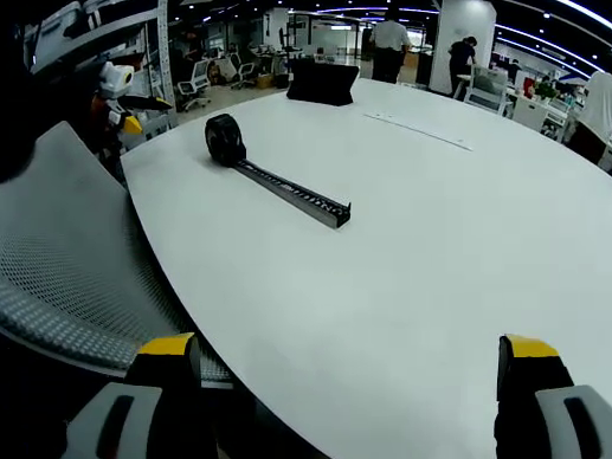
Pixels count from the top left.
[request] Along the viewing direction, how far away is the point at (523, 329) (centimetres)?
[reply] 16.8cm
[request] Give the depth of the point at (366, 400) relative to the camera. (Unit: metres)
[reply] 0.154m
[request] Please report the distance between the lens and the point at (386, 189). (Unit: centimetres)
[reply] 35.2cm
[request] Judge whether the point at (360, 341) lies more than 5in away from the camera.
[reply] yes
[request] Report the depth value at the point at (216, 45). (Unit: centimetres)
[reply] 444.1cm
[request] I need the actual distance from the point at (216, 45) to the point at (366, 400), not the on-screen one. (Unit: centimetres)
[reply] 652.6cm
